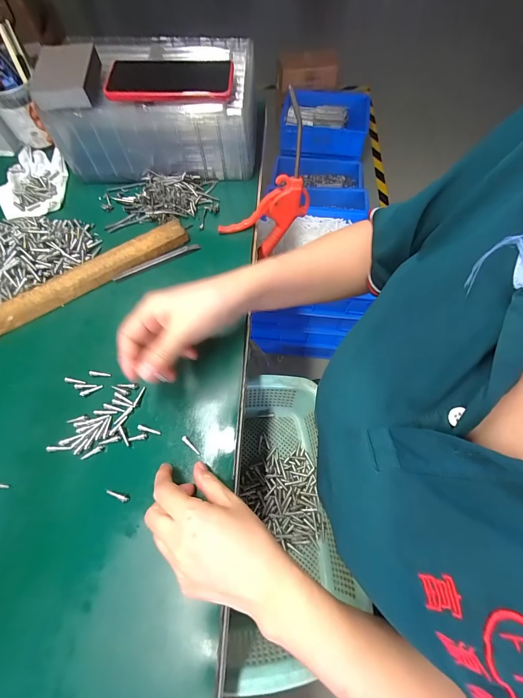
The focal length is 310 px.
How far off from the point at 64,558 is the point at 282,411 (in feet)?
0.97

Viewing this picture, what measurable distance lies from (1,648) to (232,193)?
1.874 ft

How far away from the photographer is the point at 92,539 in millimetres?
294

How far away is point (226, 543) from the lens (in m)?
0.23

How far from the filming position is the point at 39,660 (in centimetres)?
25.9

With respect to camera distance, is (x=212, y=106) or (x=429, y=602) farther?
(x=212, y=106)

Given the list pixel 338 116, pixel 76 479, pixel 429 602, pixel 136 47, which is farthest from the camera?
pixel 338 116

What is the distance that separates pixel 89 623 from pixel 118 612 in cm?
2.6

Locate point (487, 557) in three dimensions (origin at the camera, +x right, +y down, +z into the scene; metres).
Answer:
(0.107, 0.099, 0.148)

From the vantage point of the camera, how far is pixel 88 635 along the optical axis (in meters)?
0.27

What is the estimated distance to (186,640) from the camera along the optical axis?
0.844 feet

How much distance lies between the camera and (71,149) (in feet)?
1.42

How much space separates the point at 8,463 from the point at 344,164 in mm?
1622

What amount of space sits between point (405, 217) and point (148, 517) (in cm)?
35.8

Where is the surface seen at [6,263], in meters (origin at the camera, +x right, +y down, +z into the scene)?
(-0.314, -0.106, 0.385)

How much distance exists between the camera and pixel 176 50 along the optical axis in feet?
1.46

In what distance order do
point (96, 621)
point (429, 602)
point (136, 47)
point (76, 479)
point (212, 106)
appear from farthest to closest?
point (136, 47)
point (212, 106)
point (76, 479)
point (96, 621)
point (429, 602)

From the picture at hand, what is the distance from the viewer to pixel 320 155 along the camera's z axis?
1423mm

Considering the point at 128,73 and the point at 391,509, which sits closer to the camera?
the point at 391,509

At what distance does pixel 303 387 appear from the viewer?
42.7 cm

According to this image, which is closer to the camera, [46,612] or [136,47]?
[46,612]

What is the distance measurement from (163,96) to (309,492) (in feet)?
1.77

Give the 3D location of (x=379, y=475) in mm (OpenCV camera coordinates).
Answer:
(73, 78, 194)
